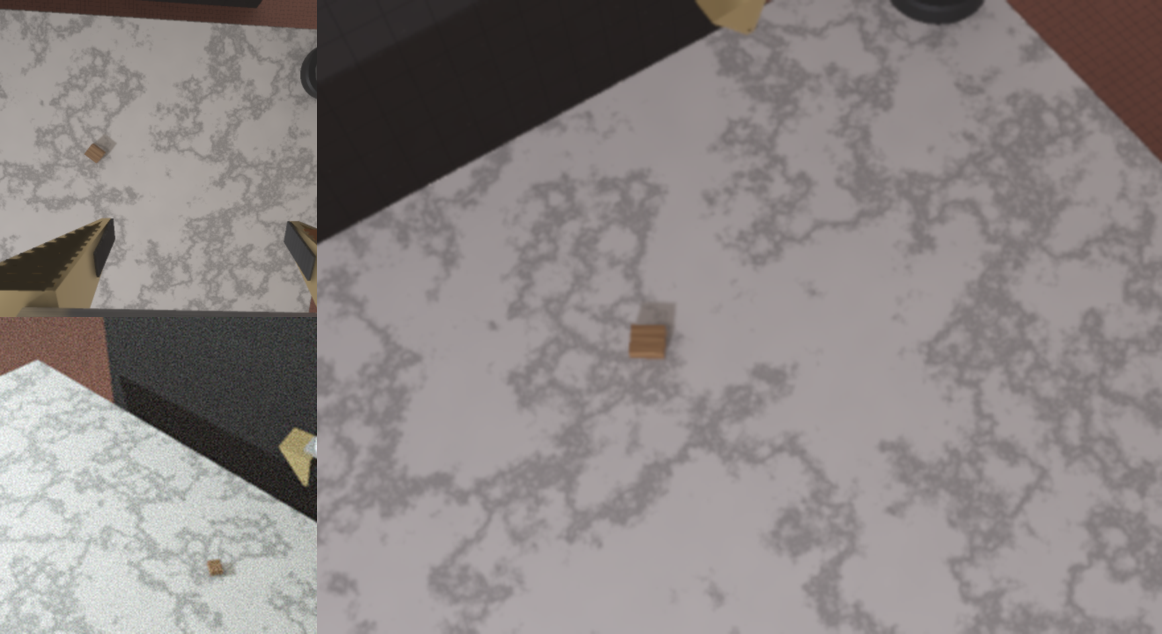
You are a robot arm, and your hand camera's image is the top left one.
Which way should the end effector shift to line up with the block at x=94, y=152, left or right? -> Left.
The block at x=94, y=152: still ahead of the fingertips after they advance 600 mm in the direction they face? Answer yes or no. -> No.
